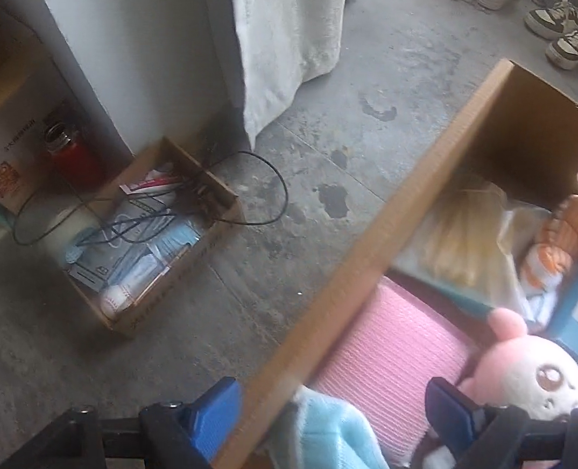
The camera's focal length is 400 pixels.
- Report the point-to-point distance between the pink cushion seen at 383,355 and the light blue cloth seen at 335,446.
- Approx. 6.7 cm.
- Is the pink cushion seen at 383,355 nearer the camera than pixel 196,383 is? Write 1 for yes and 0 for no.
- 1
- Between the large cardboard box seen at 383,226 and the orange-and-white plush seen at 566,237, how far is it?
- Approx. 18.1 cm.
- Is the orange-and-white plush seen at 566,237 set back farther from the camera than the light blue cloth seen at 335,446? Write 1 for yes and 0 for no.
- 1
